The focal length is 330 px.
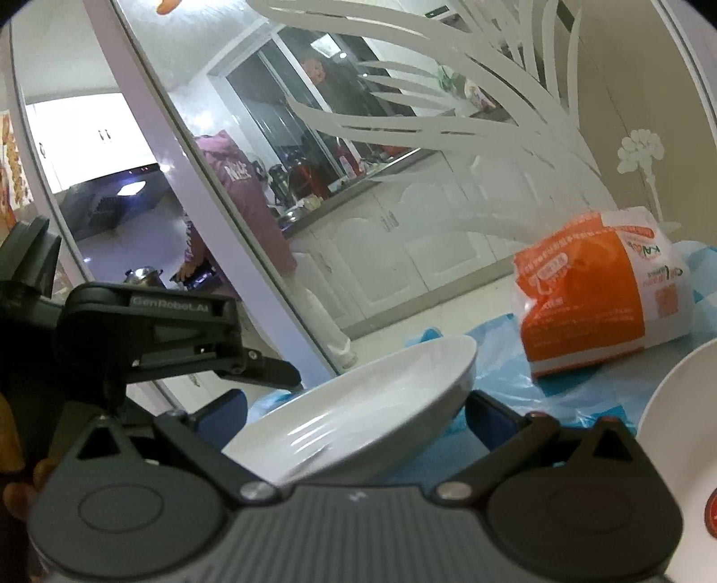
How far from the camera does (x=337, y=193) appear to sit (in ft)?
1.039

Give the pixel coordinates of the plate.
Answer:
(358, 403)

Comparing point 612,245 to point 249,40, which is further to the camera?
point 249,40

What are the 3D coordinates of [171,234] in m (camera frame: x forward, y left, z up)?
(1.778, 1.136, 0.481)

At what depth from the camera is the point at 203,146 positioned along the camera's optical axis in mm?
316

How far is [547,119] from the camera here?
0.758ft

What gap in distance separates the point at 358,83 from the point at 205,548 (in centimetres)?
33.4

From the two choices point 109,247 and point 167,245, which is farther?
point 167,245

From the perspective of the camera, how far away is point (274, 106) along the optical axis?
0.931 ft

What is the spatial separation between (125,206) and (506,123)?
1.850 meters

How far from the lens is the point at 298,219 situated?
340 mm

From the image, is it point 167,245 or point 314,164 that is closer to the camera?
point 314,164

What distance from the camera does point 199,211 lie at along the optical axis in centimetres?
33.6

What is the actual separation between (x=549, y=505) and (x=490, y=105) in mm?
307

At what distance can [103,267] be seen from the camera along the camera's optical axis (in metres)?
1.337

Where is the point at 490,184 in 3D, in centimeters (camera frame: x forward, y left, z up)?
(27.6, -12.3, 11.9)

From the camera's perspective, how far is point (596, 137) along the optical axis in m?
0.222
